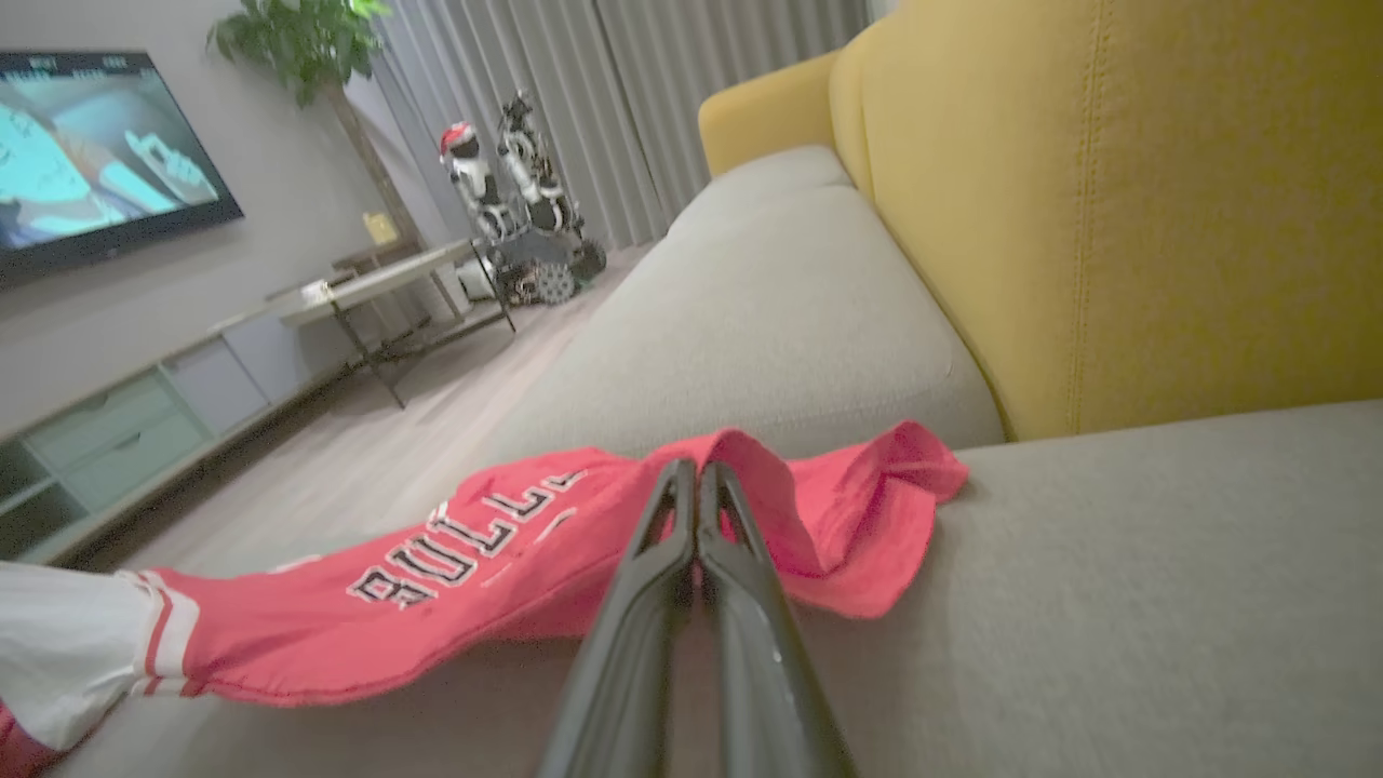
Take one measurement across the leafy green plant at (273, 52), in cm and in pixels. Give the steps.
True size ≈ 68.2 cm
Edge pixels: (220, 52), (372, 52)
Size in pixels = 372 - 220 = 152 px
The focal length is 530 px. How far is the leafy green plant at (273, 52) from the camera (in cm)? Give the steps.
Distance = focal length * true size / size in pixels = 530 * 68.2 / 152 = 237.8 cm
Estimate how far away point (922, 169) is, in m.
0.682
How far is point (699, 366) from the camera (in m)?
0.590
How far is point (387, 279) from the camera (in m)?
1.913
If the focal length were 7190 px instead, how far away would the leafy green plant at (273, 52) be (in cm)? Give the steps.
Distance = focal length * true size / size in pixels = 7190 * 68.2 / 152 = 3226.0 cm
